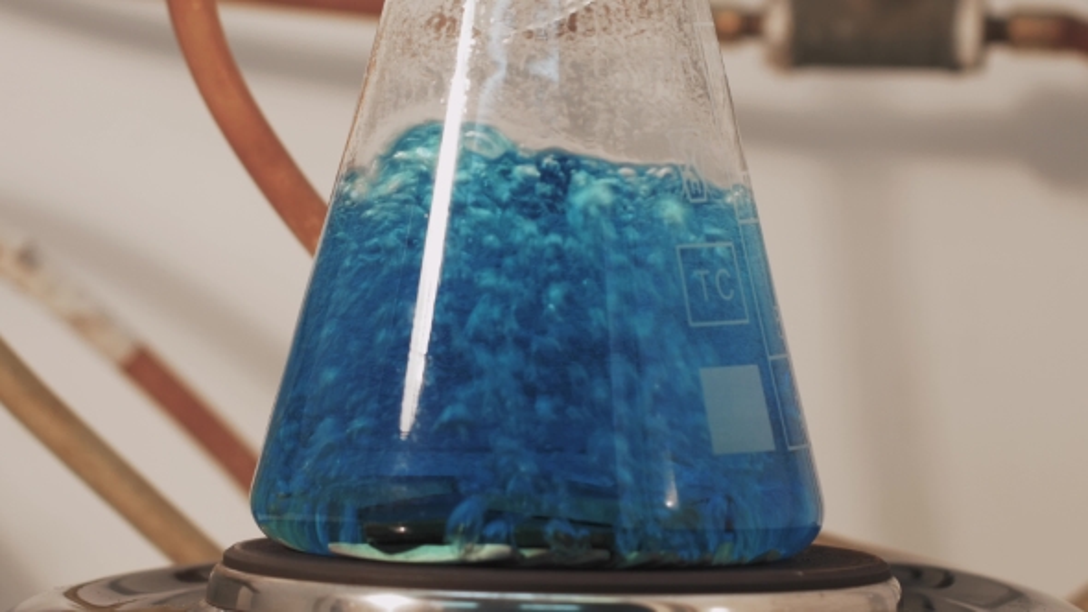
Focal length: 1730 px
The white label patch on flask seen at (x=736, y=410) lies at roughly 24.2 cm from the camera.
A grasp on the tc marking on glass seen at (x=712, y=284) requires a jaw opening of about 1.2 cm.
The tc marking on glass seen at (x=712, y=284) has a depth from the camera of 24.7 cm.
